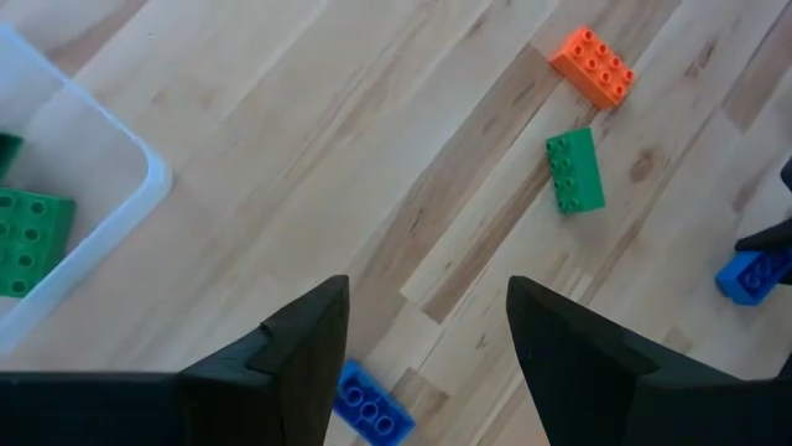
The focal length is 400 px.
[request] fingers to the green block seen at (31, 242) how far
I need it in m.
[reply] about 0.264 meters
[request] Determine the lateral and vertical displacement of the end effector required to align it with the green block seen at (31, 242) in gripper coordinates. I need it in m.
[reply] 0.231 meters to the left and 0.035 meters down
